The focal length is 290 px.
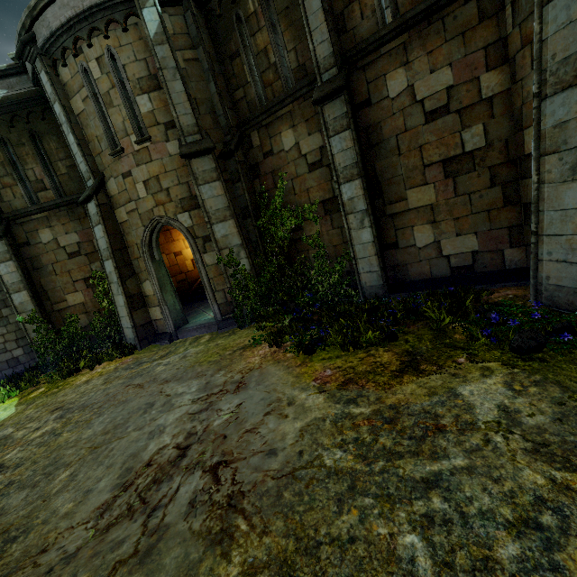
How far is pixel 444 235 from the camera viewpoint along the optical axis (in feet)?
22.1

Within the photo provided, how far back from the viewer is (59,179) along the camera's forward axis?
427 inches

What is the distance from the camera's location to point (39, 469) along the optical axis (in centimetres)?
467

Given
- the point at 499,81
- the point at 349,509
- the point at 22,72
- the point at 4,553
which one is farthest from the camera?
the point at 22,72

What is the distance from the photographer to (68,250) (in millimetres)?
11109

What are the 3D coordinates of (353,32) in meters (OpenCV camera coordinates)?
(1.52, -5.94, 6.70)

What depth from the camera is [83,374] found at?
8.95 metres

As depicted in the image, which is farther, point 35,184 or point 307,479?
point 35,184

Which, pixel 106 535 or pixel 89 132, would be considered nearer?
pixel 106 535

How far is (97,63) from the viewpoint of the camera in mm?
8367

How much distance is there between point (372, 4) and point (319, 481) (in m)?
9.00

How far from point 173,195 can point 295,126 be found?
166 inches

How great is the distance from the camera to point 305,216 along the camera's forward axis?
8.65 m

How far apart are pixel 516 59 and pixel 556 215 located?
125 inches

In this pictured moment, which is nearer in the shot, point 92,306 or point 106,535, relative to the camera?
point 106,535

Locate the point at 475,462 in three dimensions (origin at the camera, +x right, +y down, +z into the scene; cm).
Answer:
(171, 160, 264)

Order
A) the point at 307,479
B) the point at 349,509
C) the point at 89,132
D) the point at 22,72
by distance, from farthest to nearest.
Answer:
1. the point at 22,72
2. the point at 89,132
3. the point at 307,479
4. the point at 349,509

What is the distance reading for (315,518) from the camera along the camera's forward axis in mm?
2590

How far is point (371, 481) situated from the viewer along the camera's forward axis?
9.07ft

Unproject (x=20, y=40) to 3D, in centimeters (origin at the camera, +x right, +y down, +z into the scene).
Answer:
(-766, -709, 823)

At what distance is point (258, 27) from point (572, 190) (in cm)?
834

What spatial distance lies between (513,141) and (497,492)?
6.22 m

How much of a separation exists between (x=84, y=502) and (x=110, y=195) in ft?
29.7
